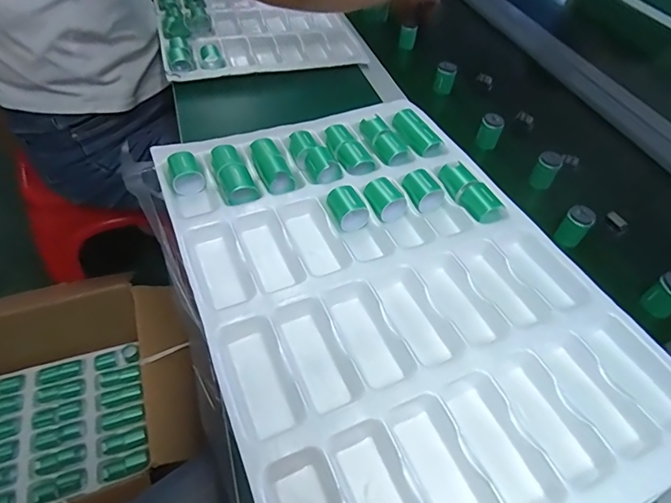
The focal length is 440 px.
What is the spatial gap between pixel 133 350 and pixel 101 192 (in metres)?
0.345

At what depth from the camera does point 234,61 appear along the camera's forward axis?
2.299ft

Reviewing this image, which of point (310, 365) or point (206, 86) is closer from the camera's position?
point (310, 365)

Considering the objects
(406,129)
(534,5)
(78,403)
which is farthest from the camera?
(534,5)

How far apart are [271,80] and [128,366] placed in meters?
0.636

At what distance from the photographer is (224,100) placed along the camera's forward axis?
65.4 cm

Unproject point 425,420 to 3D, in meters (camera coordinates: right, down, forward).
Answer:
(0.064, 0.119, 0.312)

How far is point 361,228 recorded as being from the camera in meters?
0.432

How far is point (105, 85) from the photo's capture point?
0.684 m

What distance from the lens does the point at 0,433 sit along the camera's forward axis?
0.808m

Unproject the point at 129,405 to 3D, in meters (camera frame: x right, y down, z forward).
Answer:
(-0.399, 0.299, 0.859)

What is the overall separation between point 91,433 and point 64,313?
0.229 m

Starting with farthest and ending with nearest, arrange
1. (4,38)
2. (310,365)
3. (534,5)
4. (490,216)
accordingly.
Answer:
1. (534,5)
2. (4,38)
3. (490,216)
4. (310,365)

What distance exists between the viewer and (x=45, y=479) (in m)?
0.765

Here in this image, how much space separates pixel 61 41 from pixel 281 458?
635 millimetres

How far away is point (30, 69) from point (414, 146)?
1.847 ft

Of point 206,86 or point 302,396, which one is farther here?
point 206,86

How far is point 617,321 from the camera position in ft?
1.176

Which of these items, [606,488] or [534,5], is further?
[534,5]

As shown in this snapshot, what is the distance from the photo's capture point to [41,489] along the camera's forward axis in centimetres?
75.2

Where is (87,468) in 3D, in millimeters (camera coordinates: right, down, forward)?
(-440, 385, 785)

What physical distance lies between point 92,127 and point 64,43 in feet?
0.431

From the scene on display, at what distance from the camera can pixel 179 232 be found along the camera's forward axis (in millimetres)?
398
